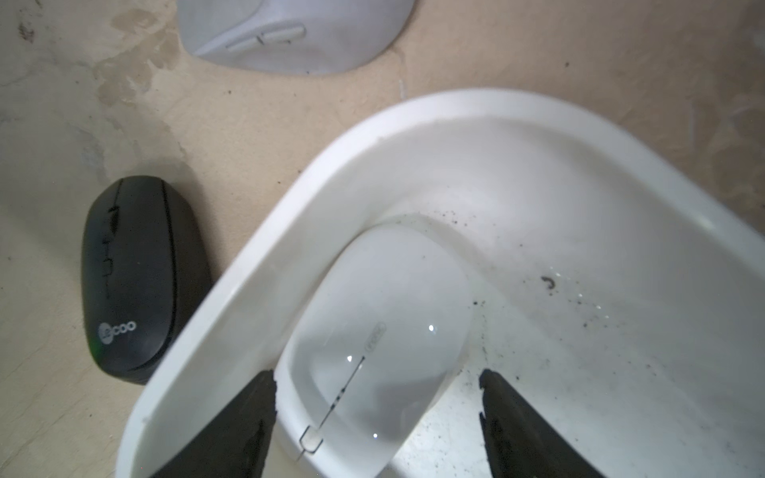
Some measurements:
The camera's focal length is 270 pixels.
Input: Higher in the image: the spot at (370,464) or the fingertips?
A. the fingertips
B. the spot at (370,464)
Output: A.
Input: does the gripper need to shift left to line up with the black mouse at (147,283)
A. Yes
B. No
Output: A.
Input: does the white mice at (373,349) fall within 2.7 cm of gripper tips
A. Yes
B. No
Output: A.
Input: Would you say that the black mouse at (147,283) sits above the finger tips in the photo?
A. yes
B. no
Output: A.
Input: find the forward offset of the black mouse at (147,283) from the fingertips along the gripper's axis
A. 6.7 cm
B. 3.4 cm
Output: B.
